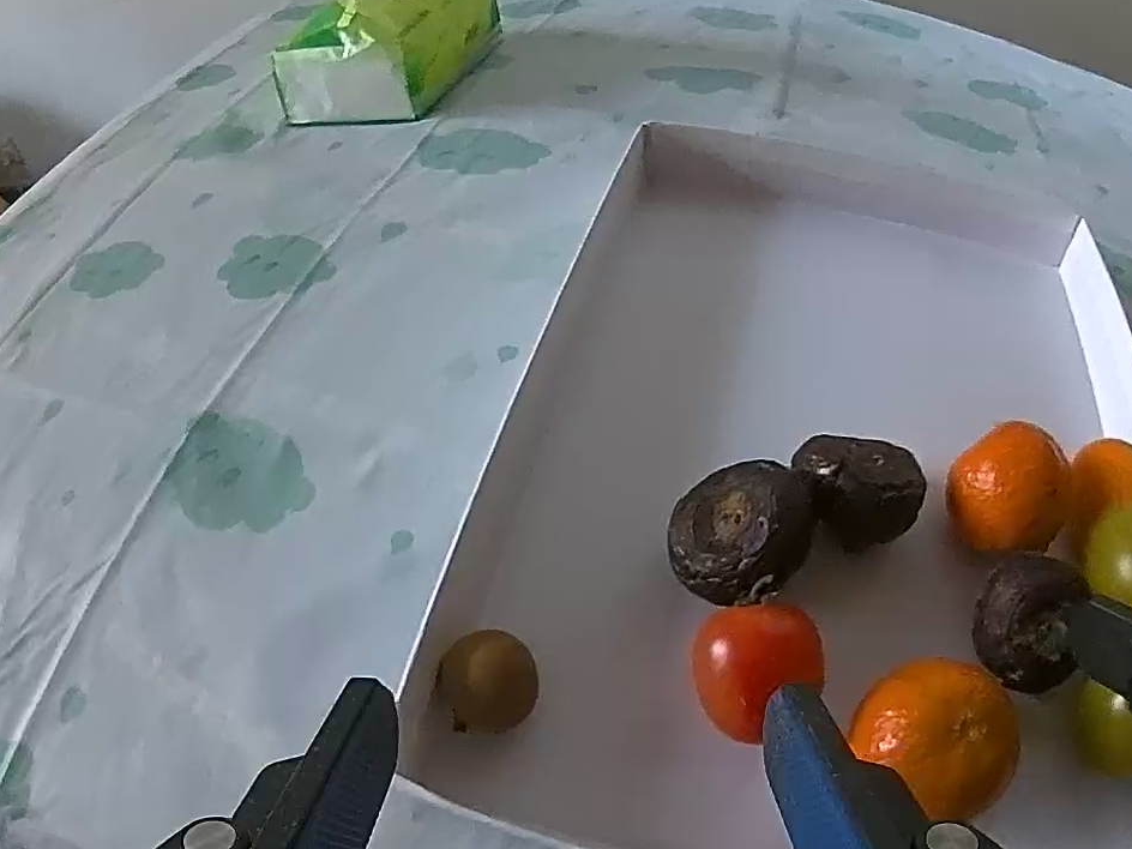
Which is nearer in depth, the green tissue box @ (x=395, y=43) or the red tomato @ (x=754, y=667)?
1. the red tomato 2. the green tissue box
1
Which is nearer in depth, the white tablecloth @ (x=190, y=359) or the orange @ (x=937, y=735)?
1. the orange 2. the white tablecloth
1
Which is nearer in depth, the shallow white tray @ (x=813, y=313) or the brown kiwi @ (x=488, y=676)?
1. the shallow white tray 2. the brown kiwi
2
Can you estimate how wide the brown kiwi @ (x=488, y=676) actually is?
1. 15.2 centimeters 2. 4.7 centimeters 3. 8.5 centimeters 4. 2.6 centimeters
4
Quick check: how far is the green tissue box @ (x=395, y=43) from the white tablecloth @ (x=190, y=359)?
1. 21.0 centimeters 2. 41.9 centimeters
1
